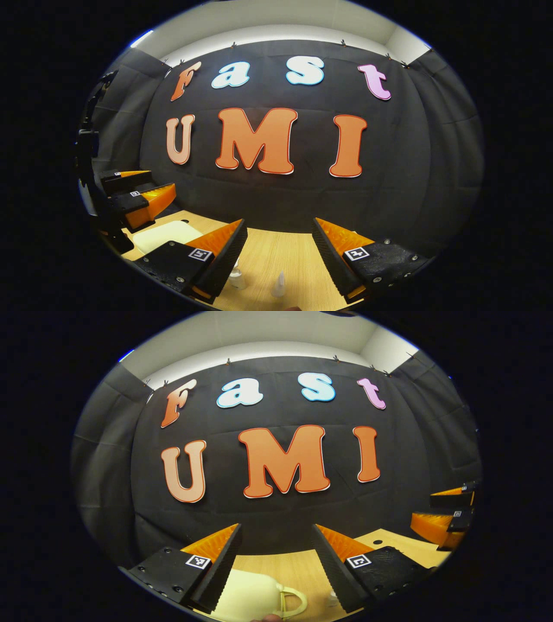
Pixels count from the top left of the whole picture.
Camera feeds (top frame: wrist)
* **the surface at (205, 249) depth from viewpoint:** 2.9 in.
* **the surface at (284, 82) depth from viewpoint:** 21.9 in.
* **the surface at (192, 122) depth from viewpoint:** 24.6 in.
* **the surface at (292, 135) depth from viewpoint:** 21.8 in.
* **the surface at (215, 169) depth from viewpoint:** 24.3 in.
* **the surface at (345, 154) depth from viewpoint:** 20.8 in.
